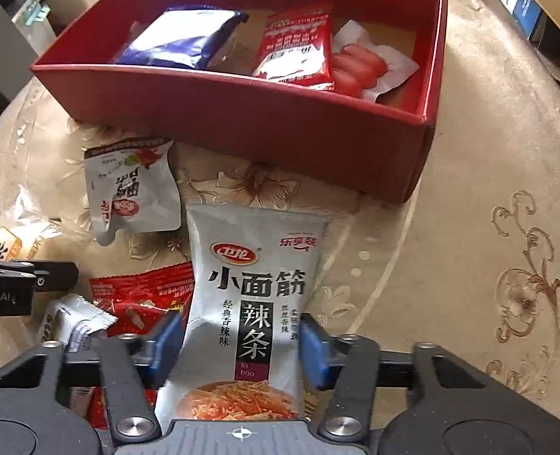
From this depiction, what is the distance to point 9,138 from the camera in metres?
0.277

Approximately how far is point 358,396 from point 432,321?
116mm

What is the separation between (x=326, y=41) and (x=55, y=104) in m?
0.259

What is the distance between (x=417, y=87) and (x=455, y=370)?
201mm

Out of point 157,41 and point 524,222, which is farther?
point 157,41

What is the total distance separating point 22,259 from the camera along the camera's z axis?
156 mm

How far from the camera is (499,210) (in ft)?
0.595

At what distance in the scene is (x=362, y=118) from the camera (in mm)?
142

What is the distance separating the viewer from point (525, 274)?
16.4 cm

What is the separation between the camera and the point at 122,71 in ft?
0.565

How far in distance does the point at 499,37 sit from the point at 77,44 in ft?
1.213

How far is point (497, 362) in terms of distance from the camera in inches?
5.91

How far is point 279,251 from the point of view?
0.536ft

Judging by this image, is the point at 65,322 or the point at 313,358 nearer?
the point at 313,358

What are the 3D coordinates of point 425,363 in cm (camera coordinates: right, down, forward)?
(3.8, 3.4, 8.1)

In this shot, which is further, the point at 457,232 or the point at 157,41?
the point at 157,41

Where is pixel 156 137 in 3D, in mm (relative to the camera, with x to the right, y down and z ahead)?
(-86, -65, 234)

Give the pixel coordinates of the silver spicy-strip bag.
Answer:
[249, 295]
